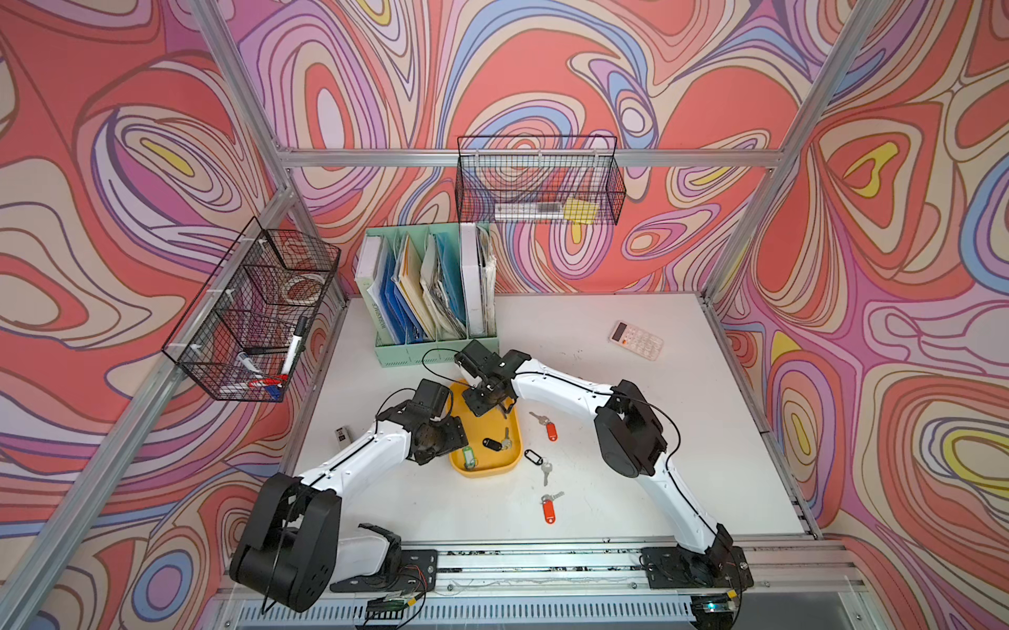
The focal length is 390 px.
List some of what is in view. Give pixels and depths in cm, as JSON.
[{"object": "green file organizer rack", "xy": [428, 291], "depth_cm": 93.7}, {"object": "white binder in rack", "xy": [471, 279], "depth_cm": 95.4}, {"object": "yellow sticky note pad", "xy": [576, 210], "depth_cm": 93.1}, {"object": "pink calculator", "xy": [637, 340], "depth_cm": 109.8}]
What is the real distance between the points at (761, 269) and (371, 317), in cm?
104.3
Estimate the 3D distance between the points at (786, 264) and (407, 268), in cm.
89.4
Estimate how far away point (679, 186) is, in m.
1.00
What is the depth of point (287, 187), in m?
0.94
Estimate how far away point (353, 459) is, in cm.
51.7
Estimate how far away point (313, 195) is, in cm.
99.5
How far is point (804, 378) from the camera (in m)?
0.86
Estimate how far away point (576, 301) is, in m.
1.25
